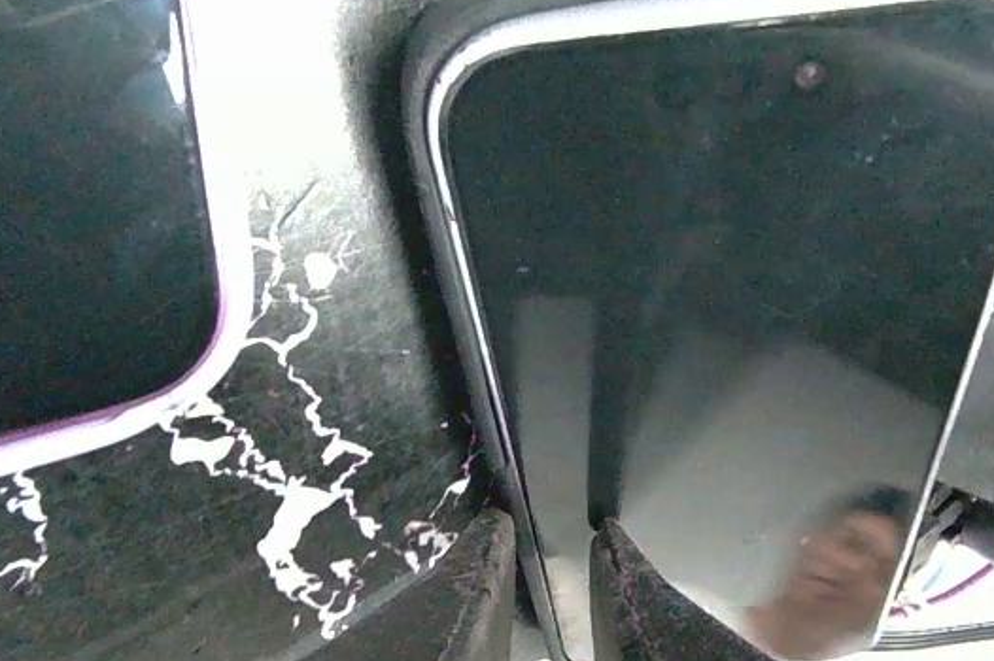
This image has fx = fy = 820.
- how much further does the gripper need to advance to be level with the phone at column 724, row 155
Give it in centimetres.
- 0.6 centimetres.
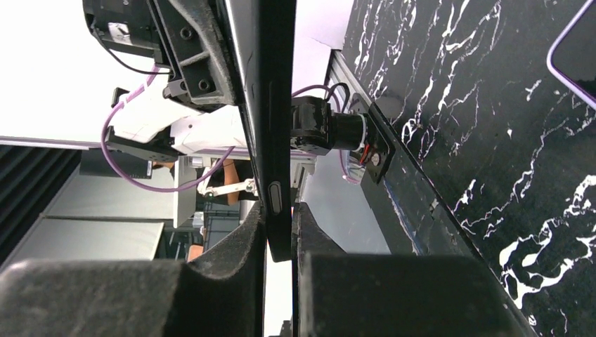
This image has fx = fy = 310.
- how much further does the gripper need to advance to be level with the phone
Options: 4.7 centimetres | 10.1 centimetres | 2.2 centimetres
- 10.1 centimetres
